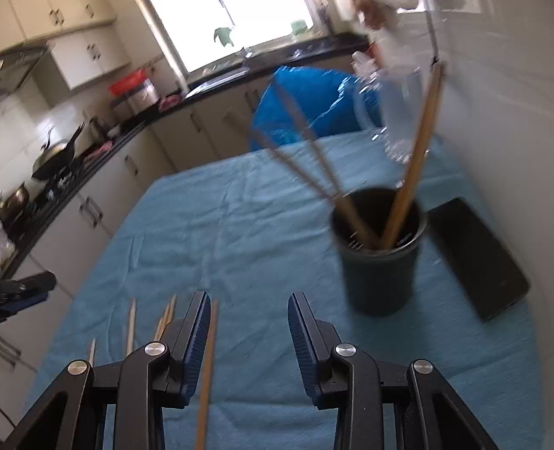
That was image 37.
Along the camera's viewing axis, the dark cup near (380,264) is 7in out.
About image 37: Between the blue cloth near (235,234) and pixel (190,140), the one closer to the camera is the blue cloth near (235,234).
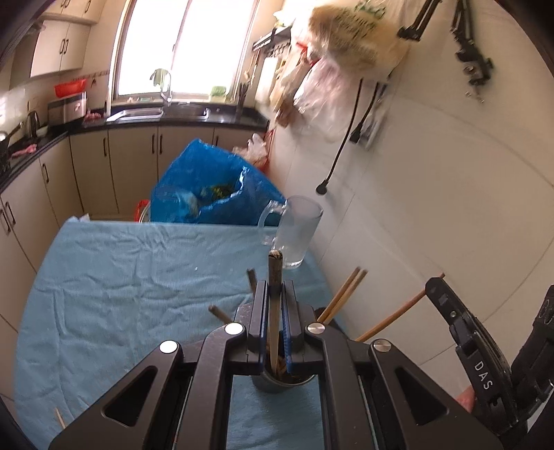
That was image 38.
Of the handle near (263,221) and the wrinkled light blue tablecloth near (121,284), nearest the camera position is the wrinkled light blue tablecloth.
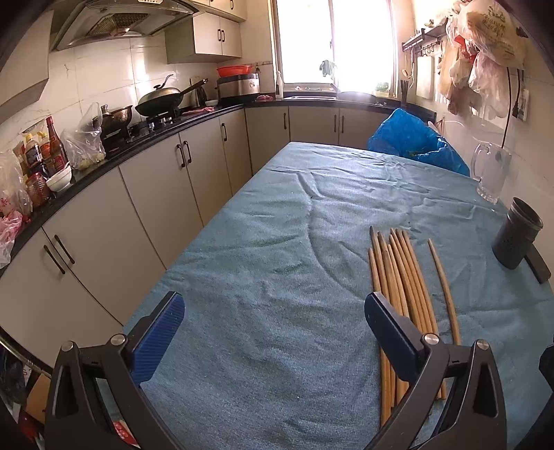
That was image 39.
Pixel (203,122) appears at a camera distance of 42in.
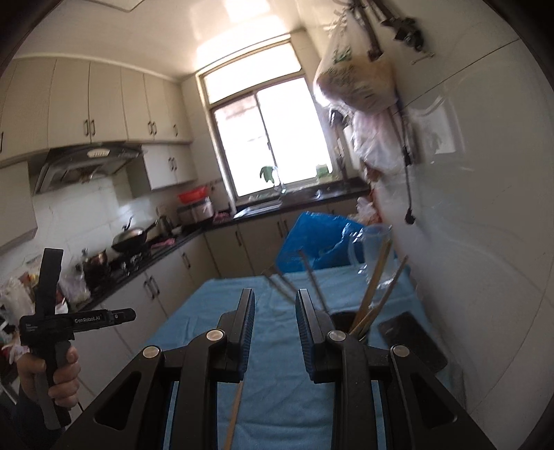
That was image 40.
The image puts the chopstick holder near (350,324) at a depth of 12in.
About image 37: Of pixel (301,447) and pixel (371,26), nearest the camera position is pixel (301,447).
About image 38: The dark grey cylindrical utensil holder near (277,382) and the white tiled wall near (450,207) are 15in apart.
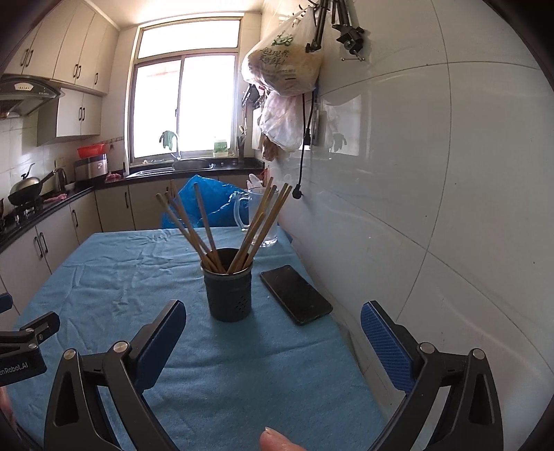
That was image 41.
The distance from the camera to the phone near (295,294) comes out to 15in.
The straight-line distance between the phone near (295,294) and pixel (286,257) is 6in.
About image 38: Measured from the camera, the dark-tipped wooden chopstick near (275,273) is 5in away.
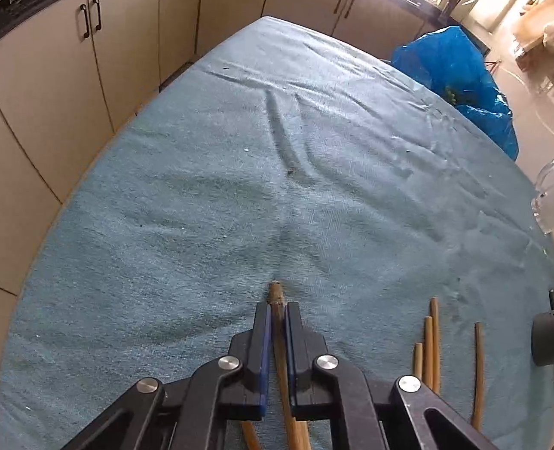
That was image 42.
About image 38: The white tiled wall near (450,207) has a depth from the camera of 11in.
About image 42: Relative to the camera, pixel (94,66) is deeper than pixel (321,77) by 14in.
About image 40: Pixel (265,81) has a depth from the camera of 71in.
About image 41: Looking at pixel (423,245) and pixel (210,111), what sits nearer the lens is pixel (423,245).
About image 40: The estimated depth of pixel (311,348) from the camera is 3in.
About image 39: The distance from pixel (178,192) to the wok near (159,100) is 22in.
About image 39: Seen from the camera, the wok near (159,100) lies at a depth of 36in.
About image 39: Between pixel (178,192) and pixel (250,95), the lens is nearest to pixel (178,192).
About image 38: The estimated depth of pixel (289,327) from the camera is 3in.
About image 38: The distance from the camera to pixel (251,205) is 25in.
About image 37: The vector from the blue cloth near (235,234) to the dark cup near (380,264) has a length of 10in.
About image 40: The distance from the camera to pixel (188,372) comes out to 2in.
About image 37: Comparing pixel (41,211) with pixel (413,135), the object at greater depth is pixel (41,211).
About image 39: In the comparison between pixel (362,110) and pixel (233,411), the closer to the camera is pixel (233,411).
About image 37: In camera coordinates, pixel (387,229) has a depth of 9in.
